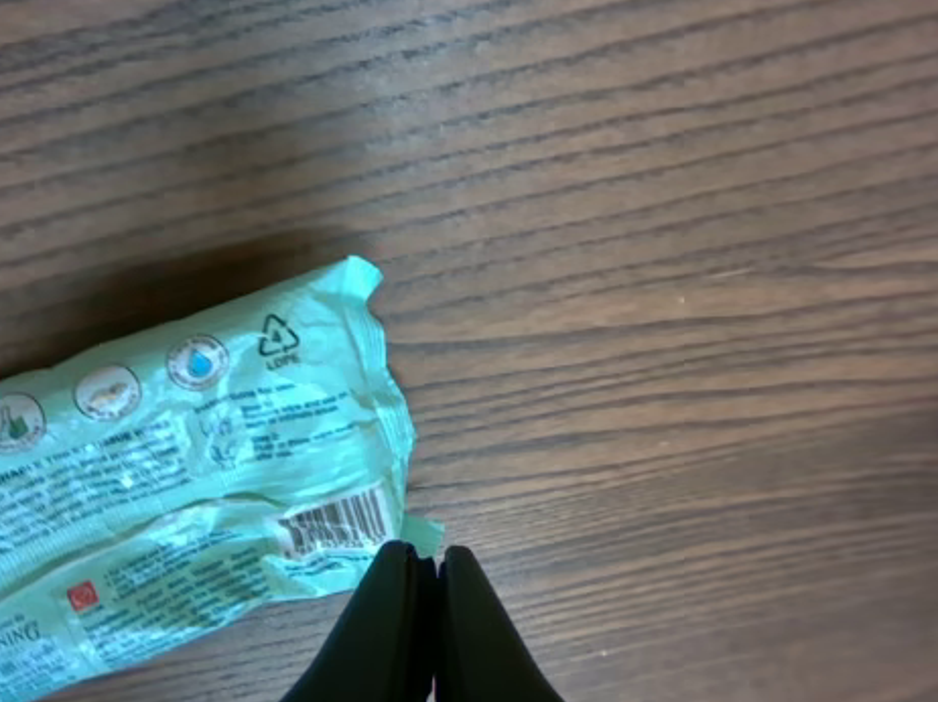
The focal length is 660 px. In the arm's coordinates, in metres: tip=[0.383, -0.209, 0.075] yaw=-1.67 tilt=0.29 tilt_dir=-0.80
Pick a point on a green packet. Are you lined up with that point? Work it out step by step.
Green packet: at (61, 518)
Going straight down, the gripper lands at: (372, 426)
Error right in the picture ~ -0.068 m
Error up in the picture ~ -0.015 m
Picture right, in the arm's axes = (cos(yaw), sin(yaw)) = (cos(-1.67), sin(-1.67)) = (-0.099, -0.995)
Picture up, in the arm's axes = (-sin(yaw), cos(yaw)) = (0.995, -0.099)
Move = error right * picture right + error up * picture up = -0.068 * (-0.099, -0.995) + (-0.015) * (0.995, -0.099) = (-0.008, 0.069) m
Goal = tip + move = (0.383, -0.209) + (-0.008, 0.069) = (0.375, -0.140) m
Distance to move = sqrt((-0.008)**2 + 0.069**2) = 0.069 m
Lined up (within 0.02 m)? 0.069 >= 0.02, so no
